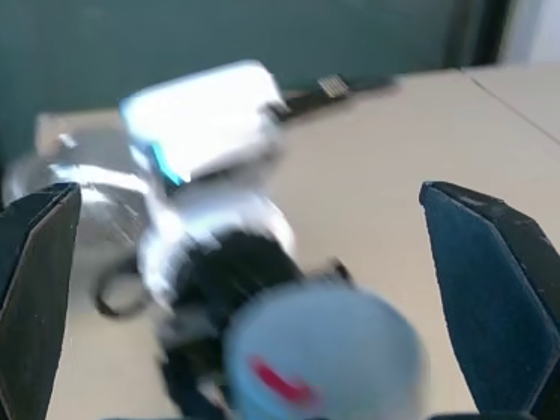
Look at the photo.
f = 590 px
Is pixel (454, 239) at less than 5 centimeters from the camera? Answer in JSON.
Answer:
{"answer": false}
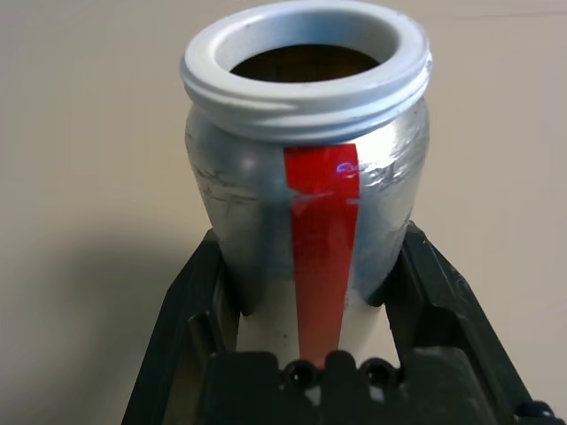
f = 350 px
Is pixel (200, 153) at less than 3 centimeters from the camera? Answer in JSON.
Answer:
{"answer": false}
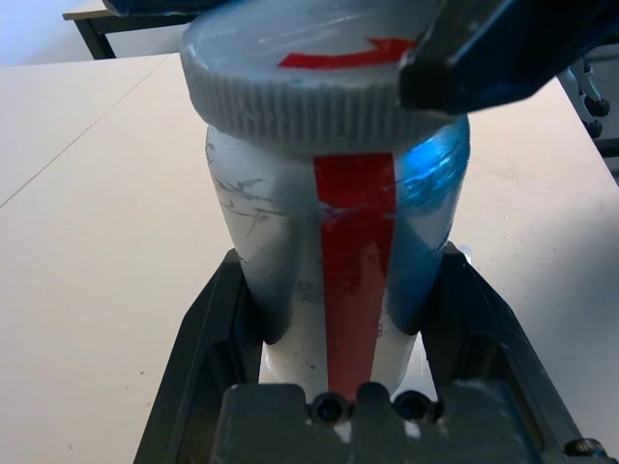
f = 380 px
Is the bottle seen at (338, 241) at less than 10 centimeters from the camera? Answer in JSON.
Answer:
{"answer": true}
